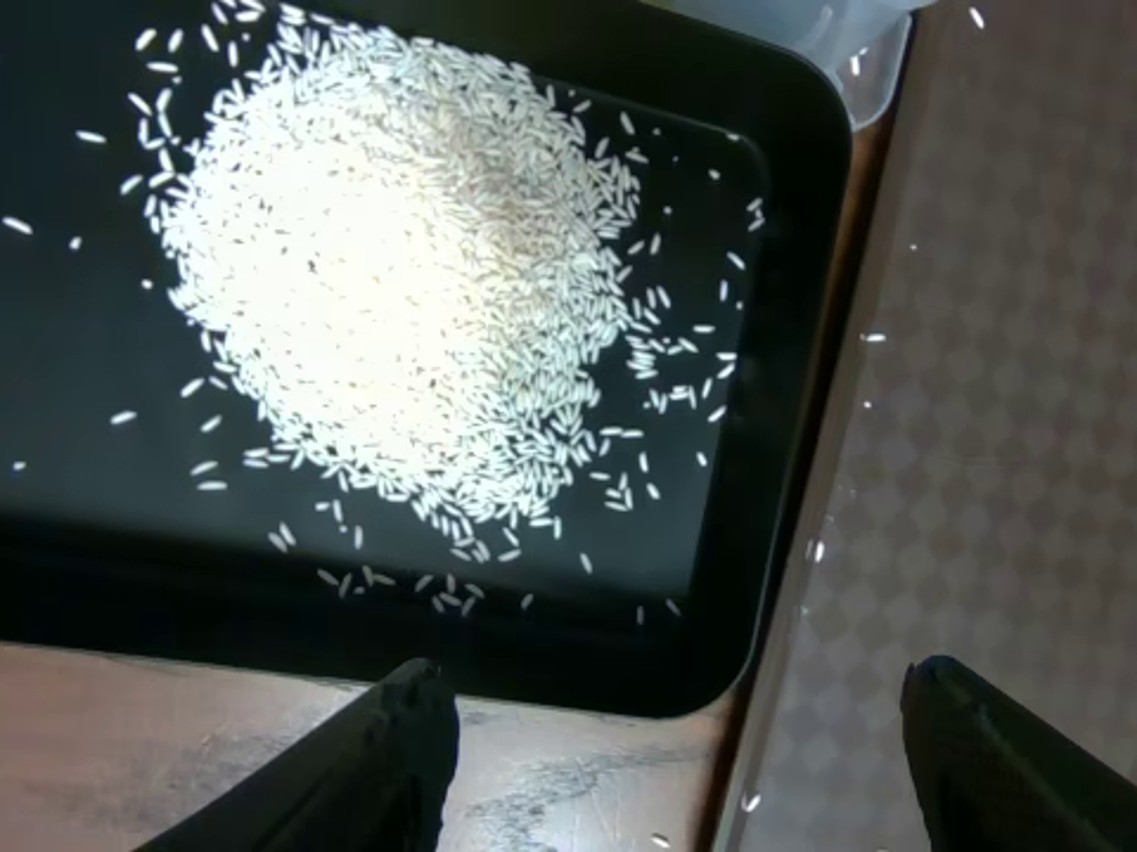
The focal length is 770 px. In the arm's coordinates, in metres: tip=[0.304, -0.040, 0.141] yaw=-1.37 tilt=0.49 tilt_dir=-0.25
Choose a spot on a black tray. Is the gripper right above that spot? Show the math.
Black tray: pixel (81, 554)
Where the gripper would land: (561, 526)
Gap right in the image ≈ -0.135 m
Gap up in the image ≈ -0.005 m
Image right, in the arm's axes = (cos(yaw), sin(yaw)) = (cos(-1.37), sin(-1.37)) = (0.199, -0.980)
Image up, in the arm's axes = (-sin(yaw), cos(yaw)) = (0.980, 0.199)
Move = gap right × image right + gap up × image up = -0.135 × (0.199, -0.980) + (-0.005) × (0.980, 0.199) = (-0.032, 0.131) m
New position = tip + move = (0.304, -0.040) + (-0.032, 0.131) = (0.272, 0.091) m
Length of the move = √((-0.032)² + 0.131²) = 0.135 m
Lined up (within 0.02 m)? 0.135 ≥ 0.02, so no
